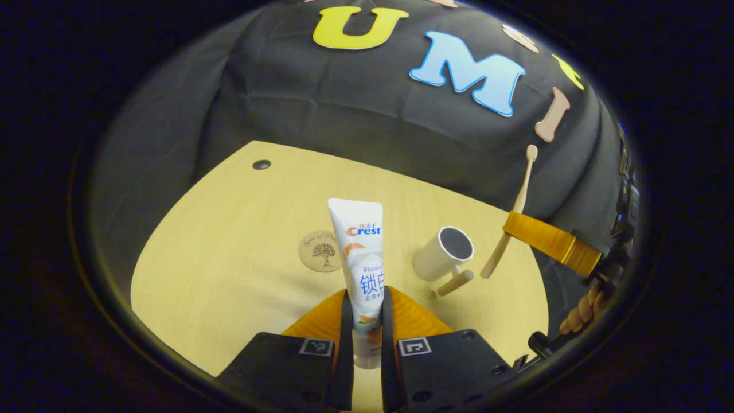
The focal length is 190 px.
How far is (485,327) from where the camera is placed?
0.838 feet

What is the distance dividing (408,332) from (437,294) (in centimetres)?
28.9

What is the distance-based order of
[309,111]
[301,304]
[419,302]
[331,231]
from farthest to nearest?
[309,111], [331,231], [419,302], [301,304]

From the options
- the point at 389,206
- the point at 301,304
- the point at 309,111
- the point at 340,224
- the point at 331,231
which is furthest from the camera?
the point at 309,111

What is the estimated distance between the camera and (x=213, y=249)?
26.0 cm

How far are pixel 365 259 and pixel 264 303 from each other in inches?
9.35

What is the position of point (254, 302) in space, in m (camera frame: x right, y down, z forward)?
(-0.178, 0.167, 0.212)

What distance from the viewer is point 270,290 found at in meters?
0.240

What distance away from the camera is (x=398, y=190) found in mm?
587

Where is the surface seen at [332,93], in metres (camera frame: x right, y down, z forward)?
(-0.133, -0.496, 0.552)

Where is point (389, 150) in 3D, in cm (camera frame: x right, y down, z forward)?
(8.5, -26.2, 68.7)

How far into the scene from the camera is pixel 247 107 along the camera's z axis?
588 mm

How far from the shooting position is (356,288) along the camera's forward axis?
105 millimetres

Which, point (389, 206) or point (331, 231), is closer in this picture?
point (331, 231)

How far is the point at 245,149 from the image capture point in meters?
0.556

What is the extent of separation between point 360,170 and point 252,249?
1.485 feet

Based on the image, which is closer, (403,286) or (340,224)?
(340,224)

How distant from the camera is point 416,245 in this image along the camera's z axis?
1.354ft

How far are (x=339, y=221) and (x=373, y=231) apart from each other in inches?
0.87

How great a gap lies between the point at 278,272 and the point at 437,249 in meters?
0.277

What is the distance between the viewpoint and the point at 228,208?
13.71 inches

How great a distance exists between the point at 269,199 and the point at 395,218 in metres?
0.329

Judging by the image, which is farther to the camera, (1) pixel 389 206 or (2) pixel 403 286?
(1) pixel 389 206
